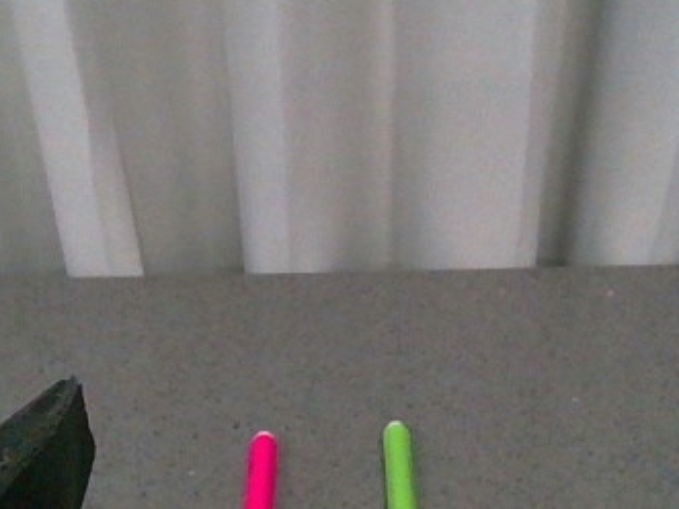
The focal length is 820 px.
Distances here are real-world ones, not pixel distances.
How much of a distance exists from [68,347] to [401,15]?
336 mm

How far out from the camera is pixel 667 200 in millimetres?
634

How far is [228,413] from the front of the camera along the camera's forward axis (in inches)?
20.65

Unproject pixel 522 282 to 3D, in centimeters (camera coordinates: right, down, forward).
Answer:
(14.5, 2.2, 65.0)

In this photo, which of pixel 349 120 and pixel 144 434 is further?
pixel 349 120

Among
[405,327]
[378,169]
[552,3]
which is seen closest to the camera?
[552,3]

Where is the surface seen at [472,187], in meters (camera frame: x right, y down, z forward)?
(0.105, -0.053, 0.639)

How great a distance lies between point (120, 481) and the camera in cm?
47.7

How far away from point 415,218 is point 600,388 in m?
0.21

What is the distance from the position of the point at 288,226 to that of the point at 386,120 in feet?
0.37

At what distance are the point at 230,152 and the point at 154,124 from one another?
0.06m

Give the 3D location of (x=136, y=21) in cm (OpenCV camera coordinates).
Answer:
(-14.5, -16.6, 57.6)

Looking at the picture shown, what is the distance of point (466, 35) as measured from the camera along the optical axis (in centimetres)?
57.4

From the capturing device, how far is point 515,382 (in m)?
0.55

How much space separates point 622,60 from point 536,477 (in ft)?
1.01

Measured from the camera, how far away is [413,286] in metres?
0.65

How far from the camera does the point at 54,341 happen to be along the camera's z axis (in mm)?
591

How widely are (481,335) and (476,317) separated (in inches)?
0.93

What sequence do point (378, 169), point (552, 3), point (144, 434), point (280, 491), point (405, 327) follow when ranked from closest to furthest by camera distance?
1. point (280, 491)
2. point (144, 434)
3. point (552, 3)
4. point (405, 327)
5. point (378, 169)

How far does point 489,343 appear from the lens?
58.2 centimetres

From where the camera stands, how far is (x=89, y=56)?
0.56 metres

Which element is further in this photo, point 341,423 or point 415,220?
point 415,220
